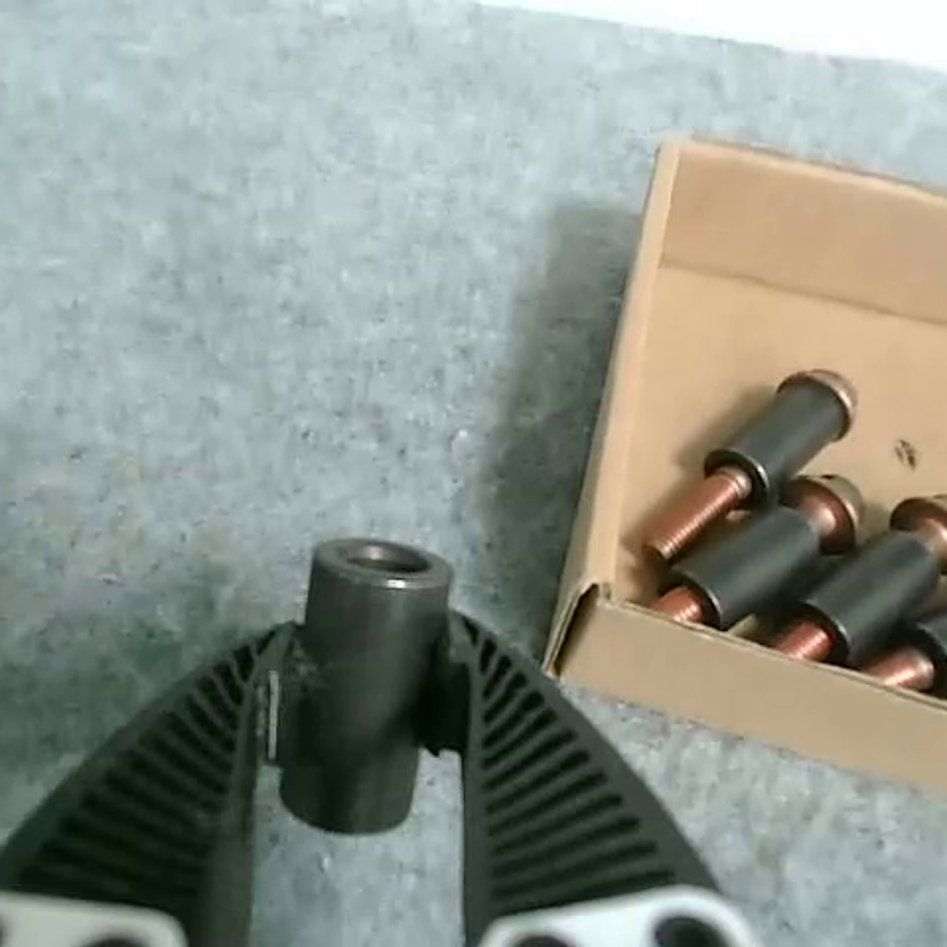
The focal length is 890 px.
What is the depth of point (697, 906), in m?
0.072
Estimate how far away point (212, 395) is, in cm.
23.2
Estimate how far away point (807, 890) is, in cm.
16.9
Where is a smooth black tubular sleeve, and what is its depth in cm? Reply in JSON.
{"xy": [752, 563], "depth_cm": 19.3}
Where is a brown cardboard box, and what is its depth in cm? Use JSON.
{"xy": [778, 267], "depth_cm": 26.9}
